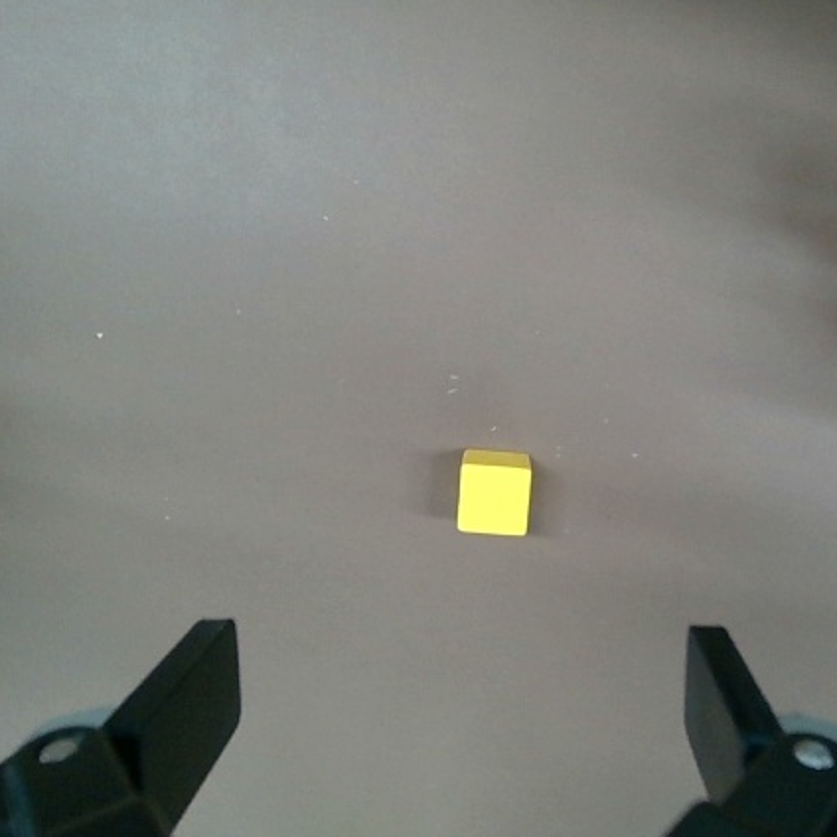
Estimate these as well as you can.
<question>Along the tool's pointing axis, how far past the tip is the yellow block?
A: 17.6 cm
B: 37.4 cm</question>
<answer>B</answer>
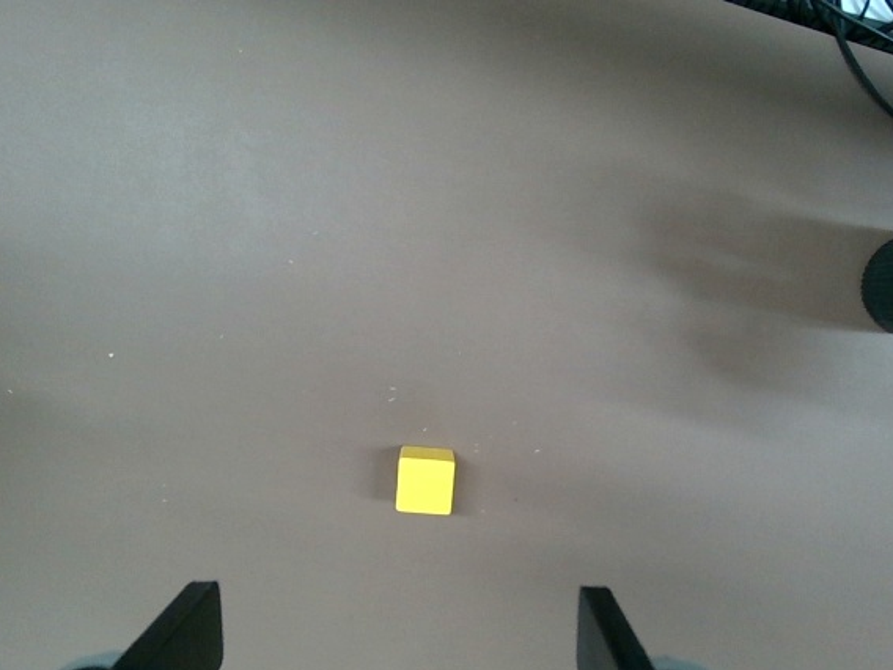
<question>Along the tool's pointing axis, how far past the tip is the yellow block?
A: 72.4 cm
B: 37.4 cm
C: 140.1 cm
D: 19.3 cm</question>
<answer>B</answer>
